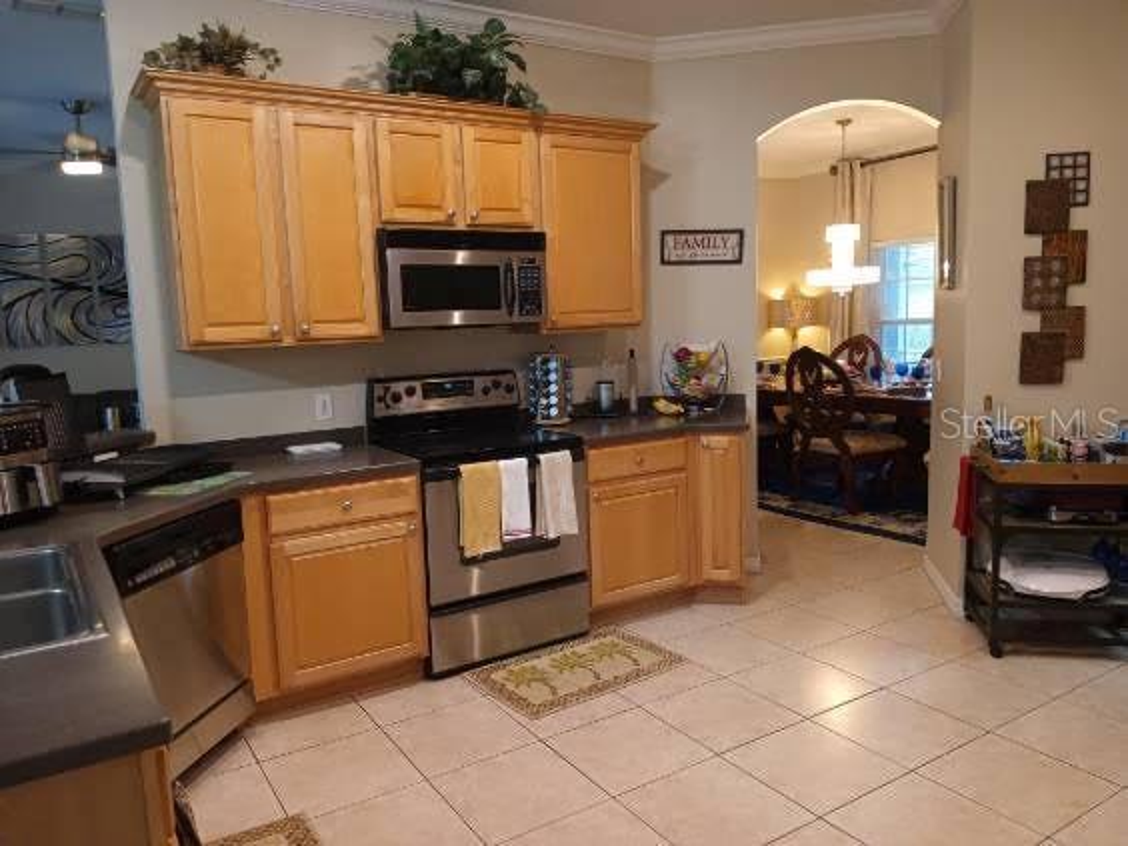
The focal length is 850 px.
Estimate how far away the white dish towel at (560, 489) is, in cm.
337.7
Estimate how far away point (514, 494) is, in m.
3.273
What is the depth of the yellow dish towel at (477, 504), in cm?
319.5
